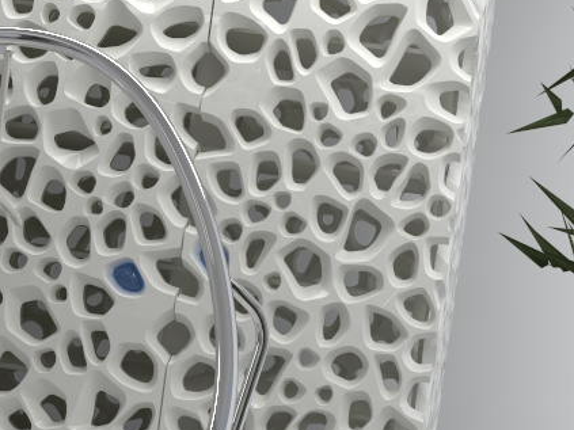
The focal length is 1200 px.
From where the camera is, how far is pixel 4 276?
4.76 meters

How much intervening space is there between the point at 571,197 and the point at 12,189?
2.95 metres

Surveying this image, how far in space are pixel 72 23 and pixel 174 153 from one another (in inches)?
53.1

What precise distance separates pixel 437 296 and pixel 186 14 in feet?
4.70

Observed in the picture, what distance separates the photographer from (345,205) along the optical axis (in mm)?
4538

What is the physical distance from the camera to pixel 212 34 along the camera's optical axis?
184 inches

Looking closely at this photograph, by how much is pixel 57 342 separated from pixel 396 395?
4.32ft

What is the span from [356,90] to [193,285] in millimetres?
1250

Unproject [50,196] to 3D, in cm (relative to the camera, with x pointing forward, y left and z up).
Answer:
(595, 112, 8)

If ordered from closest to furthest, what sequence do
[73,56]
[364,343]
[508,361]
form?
[73,56], [364,343], [508,361]

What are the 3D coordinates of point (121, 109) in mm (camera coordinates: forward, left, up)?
(4759, 624, 398)

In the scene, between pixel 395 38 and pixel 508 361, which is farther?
pixel 508 361

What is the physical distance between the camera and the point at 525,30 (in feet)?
22.0

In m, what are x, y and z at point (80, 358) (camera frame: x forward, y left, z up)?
(5.51, 0.92, -0.65)

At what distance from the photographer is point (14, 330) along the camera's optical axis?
4.76 metres

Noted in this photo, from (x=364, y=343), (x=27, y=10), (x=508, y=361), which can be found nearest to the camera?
(x=364, y=343)

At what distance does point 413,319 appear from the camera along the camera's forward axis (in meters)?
4.51

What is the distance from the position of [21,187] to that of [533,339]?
283 centimetres

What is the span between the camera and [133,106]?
232 inches

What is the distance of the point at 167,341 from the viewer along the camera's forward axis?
4.92 m

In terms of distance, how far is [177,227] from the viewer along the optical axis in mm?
4650

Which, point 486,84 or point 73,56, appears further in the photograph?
point 486,84

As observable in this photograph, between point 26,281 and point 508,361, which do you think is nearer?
point 26,281
